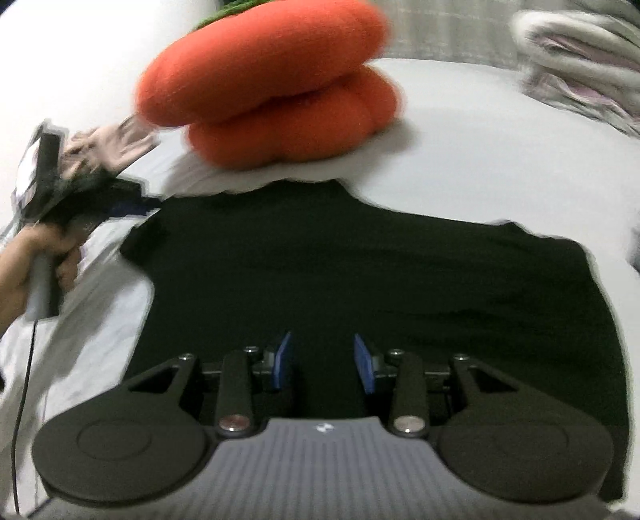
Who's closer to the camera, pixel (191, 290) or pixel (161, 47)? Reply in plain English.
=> I'd say pixel (191, 290).
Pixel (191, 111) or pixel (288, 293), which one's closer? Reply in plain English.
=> Going with pixel (288, 293).
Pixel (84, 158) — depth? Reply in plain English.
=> It's about 52.4 centimeters away.
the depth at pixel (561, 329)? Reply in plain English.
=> 15.1 centimeters, roughly.
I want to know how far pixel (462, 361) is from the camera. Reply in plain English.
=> 8.9 centimeters.
